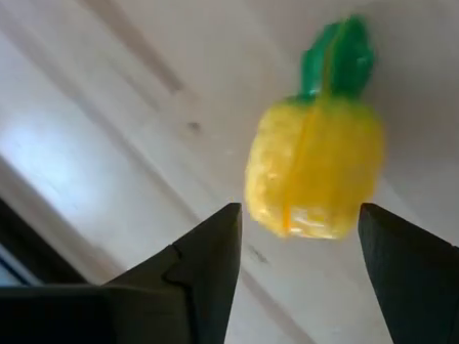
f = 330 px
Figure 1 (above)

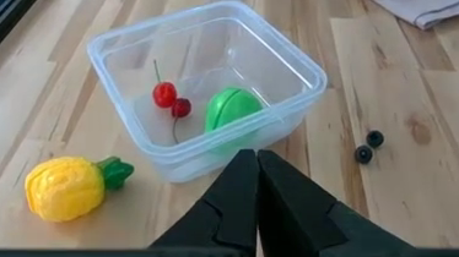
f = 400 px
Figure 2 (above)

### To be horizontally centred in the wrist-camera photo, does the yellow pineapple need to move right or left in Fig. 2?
Right.

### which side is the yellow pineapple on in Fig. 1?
Right.

